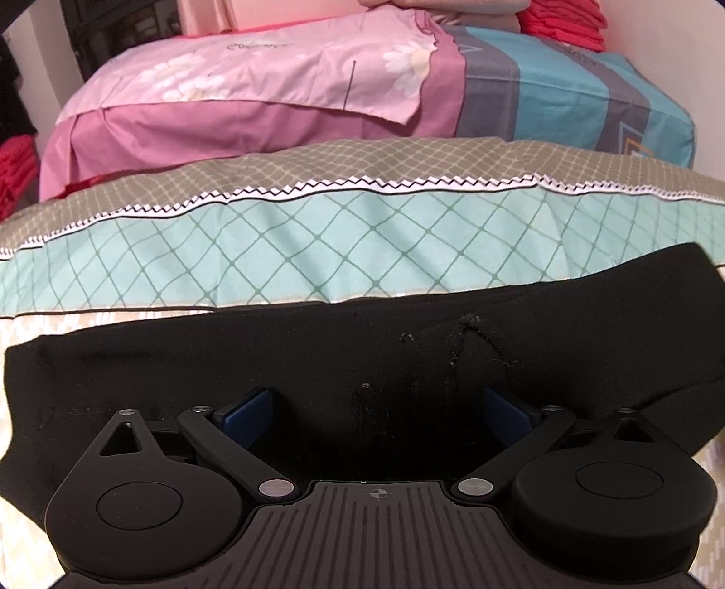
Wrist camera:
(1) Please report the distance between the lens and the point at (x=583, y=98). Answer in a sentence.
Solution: I'd say 559 millimeters.
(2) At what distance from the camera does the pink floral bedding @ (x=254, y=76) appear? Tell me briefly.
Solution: 531 millimeters from the camera.
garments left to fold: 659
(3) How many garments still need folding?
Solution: 659 garments
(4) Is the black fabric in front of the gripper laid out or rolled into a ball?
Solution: It is laid out across the surface, with some creases and folds.
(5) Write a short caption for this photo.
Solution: Gripper facing dark clothing on a bed
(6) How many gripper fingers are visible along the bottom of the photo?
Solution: There are two gripper fingers.
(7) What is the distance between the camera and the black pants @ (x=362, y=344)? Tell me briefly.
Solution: Roughly 146 millimeters.
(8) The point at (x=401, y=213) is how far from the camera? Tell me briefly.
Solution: Close to 231 millimeters.
